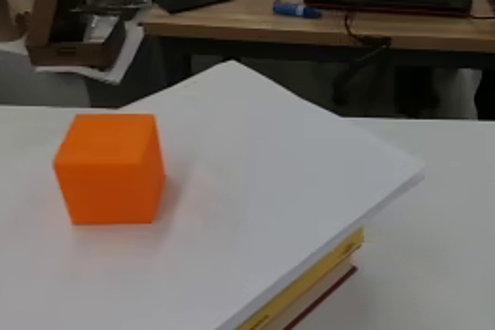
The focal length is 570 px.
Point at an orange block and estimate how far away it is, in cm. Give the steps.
Position in the image: (109, 160)
Edges: (109, 114), (109, 222)
Span in the image = 222 − 114 = 108 px
Actual span ≈ 6.5 cm
Depth = focal length × actual span ÷ span in the image = 570 × 6.5 ÷ 108 = 34.3 cm
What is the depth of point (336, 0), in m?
1.260
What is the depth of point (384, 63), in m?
1.241
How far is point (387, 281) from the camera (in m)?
0.543
